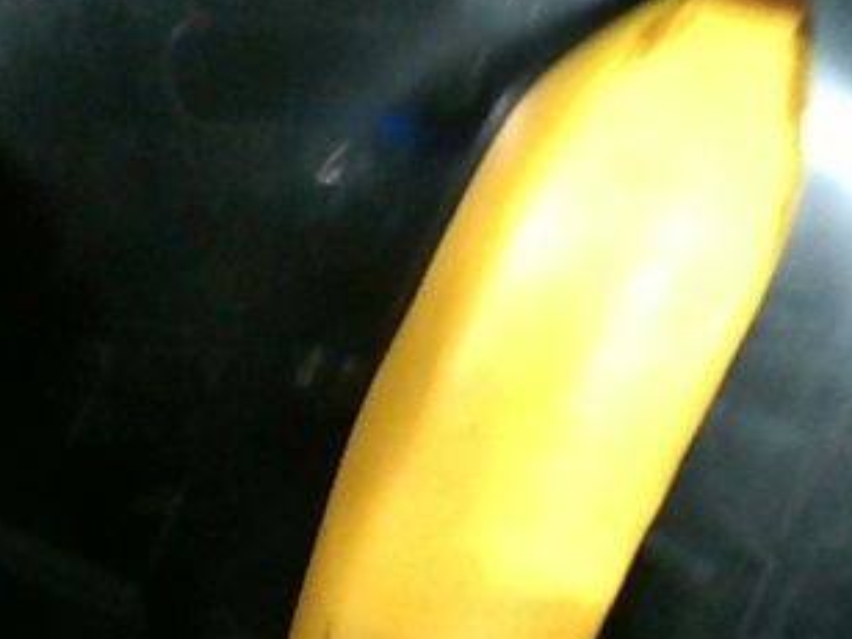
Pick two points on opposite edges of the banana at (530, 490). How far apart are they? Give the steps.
True span ≈ 3.5 cm
Endpoints: (349, 440), (650, 524)
Apparent span = sqrt((650 - 349)^2 + (524 - 440)^2) = 313 px
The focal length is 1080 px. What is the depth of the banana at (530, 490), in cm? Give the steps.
Distance from the camera = focal length * true span / apparent span = 1080 * 3.5 / 313 = 12.1 cm
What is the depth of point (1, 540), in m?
0.160
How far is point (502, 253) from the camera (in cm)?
10.8
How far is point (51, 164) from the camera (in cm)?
14.6
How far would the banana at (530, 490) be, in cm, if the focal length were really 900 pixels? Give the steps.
Distance from the camera = focal length * true span / apparent span = 900 * 3.5 / 313 = 10.1 cm
